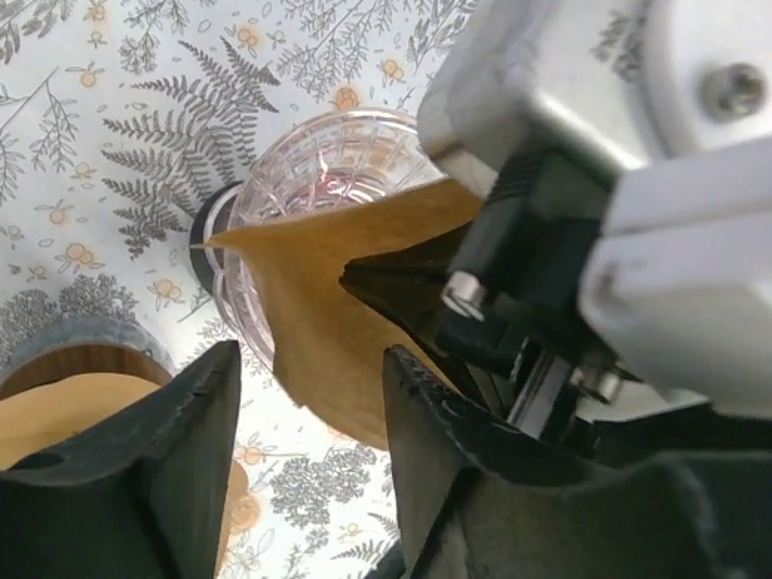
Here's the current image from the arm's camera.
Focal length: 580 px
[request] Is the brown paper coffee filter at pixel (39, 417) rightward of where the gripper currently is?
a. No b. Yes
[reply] a. No
